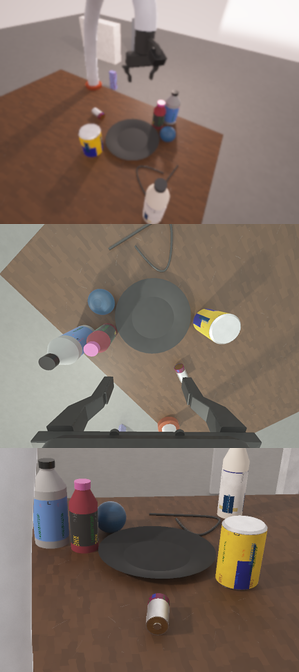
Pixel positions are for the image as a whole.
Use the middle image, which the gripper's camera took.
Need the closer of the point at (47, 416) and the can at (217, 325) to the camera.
The can at (217, 325) is closest.

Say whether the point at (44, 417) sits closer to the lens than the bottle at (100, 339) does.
no

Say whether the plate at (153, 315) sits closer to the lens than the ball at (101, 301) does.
no

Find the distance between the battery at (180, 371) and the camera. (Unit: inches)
Estimated at 16.1 inches.

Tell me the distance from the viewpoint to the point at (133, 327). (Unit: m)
Roughly 0.384 meters from the viewpoint.

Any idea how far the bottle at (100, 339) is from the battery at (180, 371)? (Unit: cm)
Looks like 27.3 centimeters.

